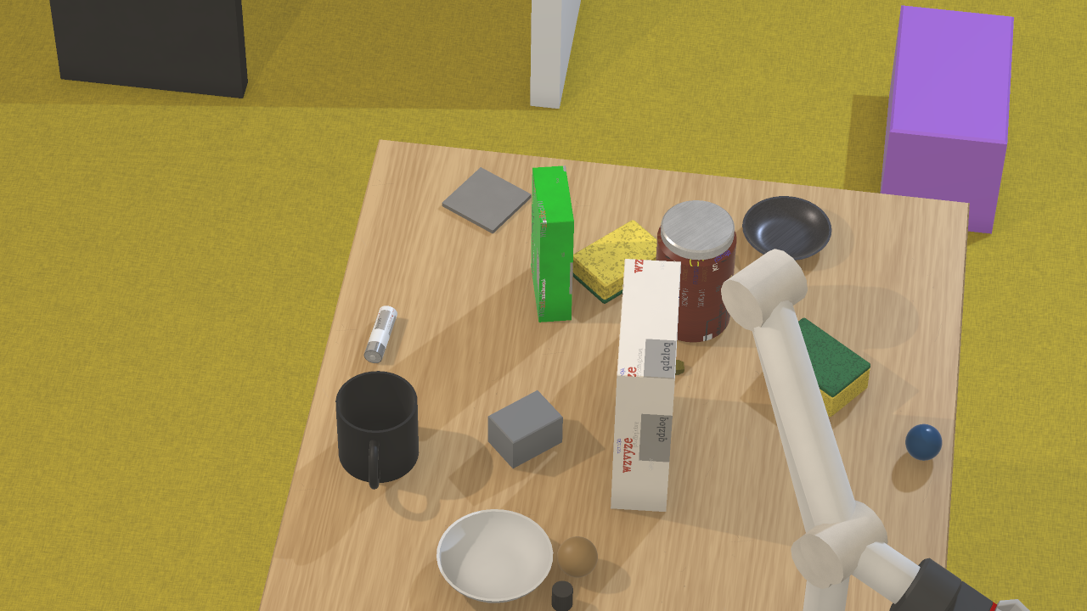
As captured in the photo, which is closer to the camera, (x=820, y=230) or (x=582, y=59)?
(x=820, y=230)

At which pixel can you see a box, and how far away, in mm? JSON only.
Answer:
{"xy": [552, 243], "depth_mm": 3317}

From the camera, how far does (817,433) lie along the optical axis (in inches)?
109.22

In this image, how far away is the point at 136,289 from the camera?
15.327 feet

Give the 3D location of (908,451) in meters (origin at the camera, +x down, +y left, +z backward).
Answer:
(0.158, -0.395, -3.267)

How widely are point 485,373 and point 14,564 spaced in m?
1.209

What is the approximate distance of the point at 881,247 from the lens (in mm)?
3497

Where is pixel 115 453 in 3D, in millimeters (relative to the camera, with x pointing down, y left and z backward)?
(218, 631, -4447)

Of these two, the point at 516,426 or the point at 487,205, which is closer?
the point at 516,426

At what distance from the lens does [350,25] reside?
16.708 feet

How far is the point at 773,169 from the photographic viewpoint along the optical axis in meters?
4.870

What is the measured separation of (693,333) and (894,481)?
0.288 metres

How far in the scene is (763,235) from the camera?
350.2 centimetres

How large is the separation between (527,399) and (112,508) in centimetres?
127.5

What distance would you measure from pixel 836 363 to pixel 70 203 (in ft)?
6.037

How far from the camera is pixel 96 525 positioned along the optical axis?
171.45 inches

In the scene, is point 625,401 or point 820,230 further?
point 820,230

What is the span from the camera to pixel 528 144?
4902 millimetres

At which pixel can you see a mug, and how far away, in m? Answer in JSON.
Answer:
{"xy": [377, 427], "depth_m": 3.296}
